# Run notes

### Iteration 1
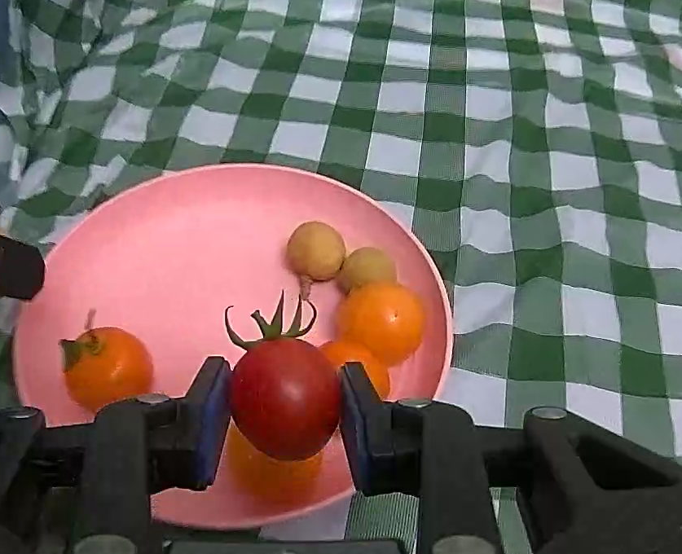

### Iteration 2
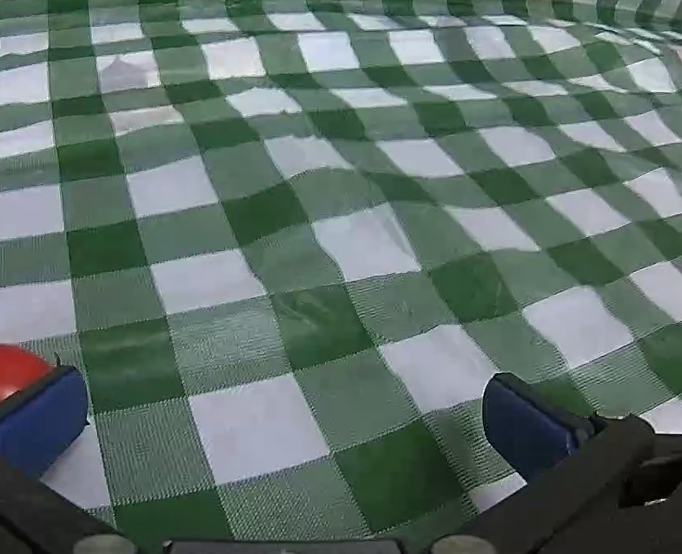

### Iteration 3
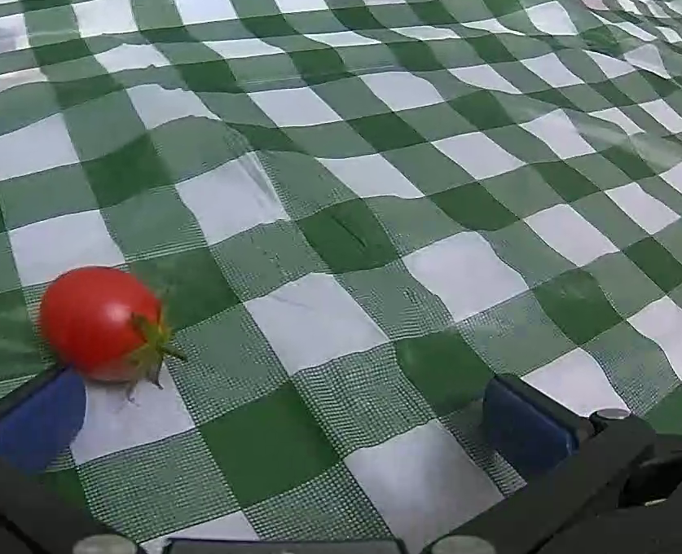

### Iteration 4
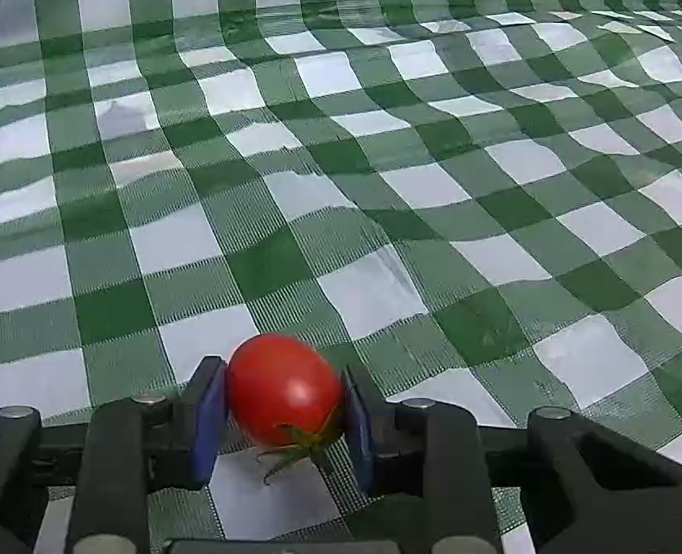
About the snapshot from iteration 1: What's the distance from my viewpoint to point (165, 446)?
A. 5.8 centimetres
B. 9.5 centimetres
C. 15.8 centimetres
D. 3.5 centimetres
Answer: B

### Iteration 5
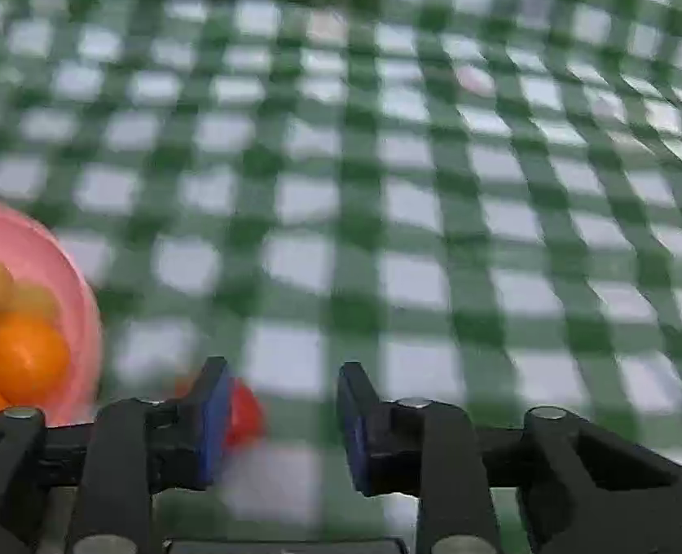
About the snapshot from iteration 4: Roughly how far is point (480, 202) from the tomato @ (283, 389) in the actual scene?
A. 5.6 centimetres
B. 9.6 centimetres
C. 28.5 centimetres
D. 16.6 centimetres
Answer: D
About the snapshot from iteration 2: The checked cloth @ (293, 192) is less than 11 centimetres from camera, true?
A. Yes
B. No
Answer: B

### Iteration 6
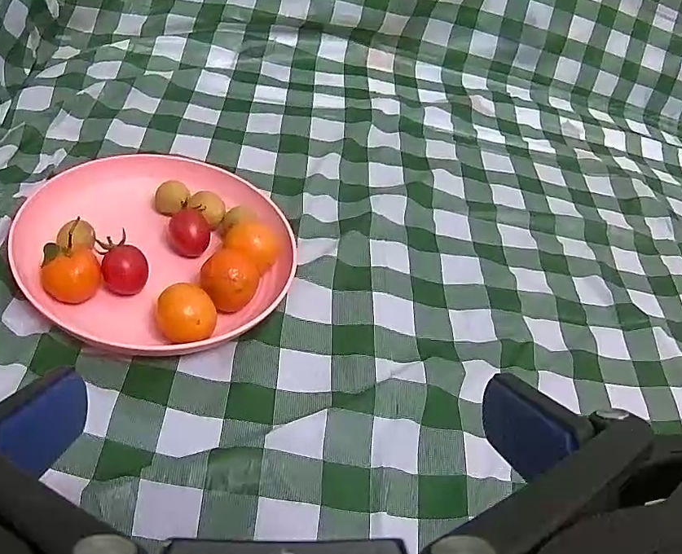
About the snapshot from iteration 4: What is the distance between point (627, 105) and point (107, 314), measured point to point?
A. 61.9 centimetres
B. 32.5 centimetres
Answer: B
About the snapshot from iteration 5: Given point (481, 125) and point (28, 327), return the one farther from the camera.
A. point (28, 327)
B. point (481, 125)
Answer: B
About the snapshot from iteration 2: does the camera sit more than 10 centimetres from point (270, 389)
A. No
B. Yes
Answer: B
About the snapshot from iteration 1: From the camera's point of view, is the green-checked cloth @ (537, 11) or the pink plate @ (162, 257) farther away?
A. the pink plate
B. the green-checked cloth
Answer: B
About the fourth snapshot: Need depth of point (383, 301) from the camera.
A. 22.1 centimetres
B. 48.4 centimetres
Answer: A
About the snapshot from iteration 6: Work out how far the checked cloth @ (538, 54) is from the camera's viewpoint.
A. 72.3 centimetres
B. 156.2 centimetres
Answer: A
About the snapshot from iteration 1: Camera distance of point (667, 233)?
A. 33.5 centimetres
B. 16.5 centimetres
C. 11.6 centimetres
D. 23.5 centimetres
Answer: A
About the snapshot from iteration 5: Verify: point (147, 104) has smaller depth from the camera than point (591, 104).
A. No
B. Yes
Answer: B
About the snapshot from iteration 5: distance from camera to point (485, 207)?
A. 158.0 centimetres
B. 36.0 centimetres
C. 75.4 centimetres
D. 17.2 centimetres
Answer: B
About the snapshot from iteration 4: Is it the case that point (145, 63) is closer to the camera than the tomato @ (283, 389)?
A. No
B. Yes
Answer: A
